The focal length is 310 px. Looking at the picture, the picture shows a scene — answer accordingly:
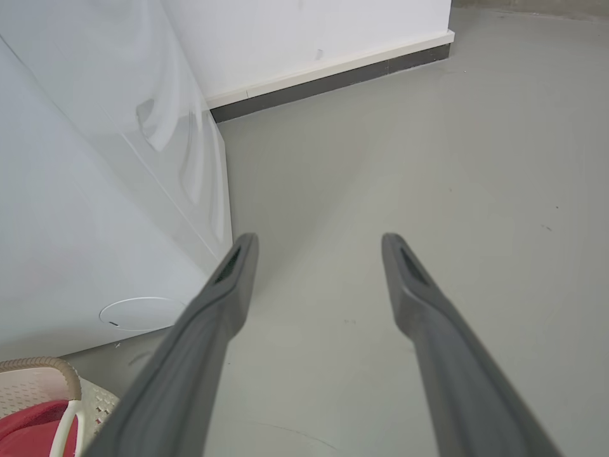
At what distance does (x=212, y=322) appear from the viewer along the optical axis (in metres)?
0.078

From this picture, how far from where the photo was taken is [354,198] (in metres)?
0.638

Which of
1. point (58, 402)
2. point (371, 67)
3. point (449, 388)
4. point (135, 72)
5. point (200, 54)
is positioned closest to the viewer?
point (449, 388)

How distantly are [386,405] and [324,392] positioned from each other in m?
0.085

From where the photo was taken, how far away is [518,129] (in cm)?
66.1

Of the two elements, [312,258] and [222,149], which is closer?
[312,258]

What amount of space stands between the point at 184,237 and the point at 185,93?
35.1 cm

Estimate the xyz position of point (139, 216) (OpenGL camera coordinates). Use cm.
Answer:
(-16.2, 1.2, -31.1)

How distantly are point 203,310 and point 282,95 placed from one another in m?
0.888

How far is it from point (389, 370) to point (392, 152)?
1.507 ft

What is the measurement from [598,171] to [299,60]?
2.329 ft

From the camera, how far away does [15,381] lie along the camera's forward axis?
0.397 metres

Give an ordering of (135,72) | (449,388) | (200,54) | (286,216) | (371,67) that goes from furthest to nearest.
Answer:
1. (371,67)
2. (200,54)
3. (286,216)
4. (135,72)
5. (449,388)

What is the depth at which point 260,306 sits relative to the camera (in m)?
0.536

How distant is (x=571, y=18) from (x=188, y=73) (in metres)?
1.147

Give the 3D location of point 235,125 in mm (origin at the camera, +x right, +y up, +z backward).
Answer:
(-194, 291, -882)

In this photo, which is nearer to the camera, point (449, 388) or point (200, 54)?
point (449, 388)

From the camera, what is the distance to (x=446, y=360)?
70 millimetres

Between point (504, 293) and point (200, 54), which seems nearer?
point (504, 293)

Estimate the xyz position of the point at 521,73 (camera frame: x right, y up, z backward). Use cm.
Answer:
(56.3, 40.5, -77.7)

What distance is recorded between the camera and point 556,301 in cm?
44.3

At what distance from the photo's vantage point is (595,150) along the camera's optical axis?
23.14 inches

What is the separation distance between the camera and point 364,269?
53.8cm
